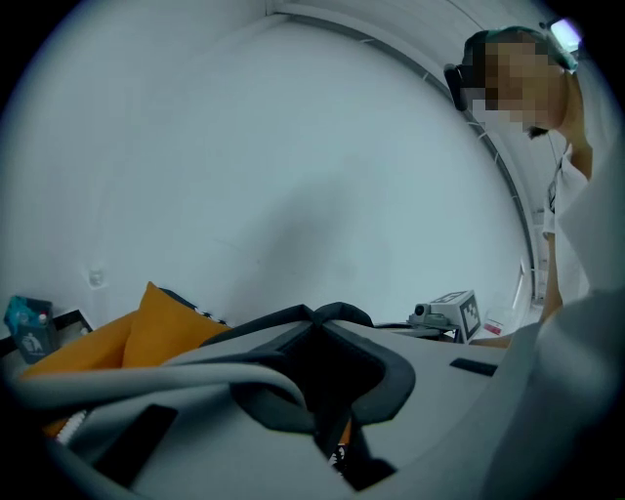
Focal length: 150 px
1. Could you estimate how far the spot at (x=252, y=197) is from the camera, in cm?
I'd say 49.0 centimeters.
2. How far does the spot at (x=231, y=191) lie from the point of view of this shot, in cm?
Around 47.4 centimeters.
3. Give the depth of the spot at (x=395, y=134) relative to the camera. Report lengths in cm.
It's about 58.7 centimeters away.
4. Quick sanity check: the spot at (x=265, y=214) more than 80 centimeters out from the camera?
Nope.
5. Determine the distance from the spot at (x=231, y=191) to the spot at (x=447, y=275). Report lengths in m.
roughly 1.170 meters
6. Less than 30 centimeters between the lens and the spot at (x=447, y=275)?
Nope.
